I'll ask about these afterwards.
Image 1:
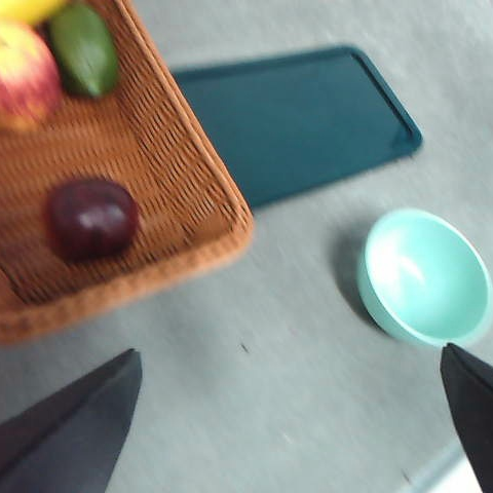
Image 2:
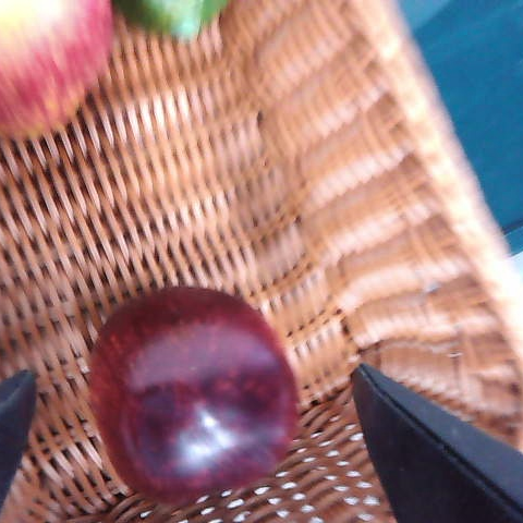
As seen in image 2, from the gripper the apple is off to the left.
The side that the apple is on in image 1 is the left.
